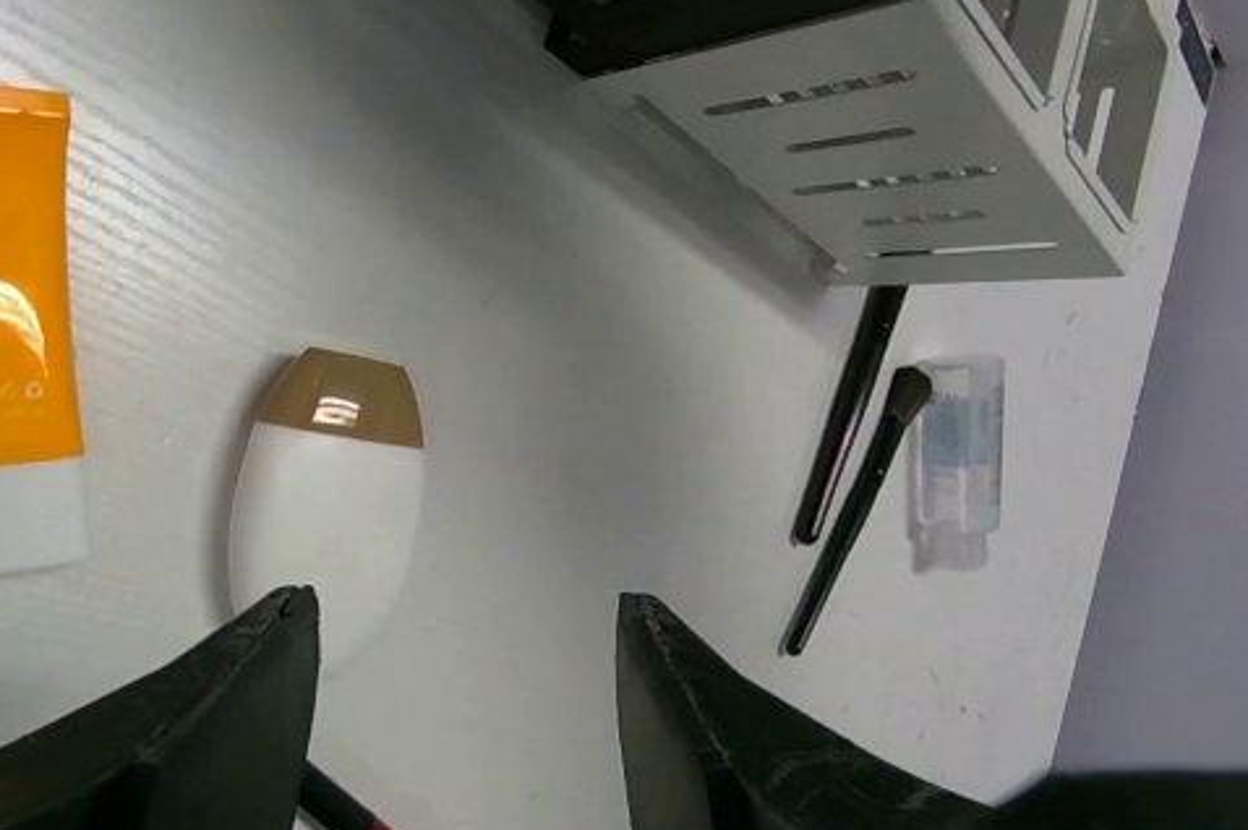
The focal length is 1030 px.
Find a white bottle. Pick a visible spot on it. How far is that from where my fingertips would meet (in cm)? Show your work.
Where the fingertips would meet: at (462, 613), depth ≈ 14.9 cm
White bottle: at (956, 481), depth ≈ 55.5 cm
Forward = object depth − fingertip depth = 55.5 − 14.9 = 40.6 cm
Right of the fingertips ≈ 25.4 cm
Down from the fingertips ≈ -2.6 cm
Straight-line distance = √(forward² + right² + down²) = √(40.6² + 25.4² + (-2.6)²) = 48.0 cm
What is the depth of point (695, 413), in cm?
43.9
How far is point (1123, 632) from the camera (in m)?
0.802
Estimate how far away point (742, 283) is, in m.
0.448
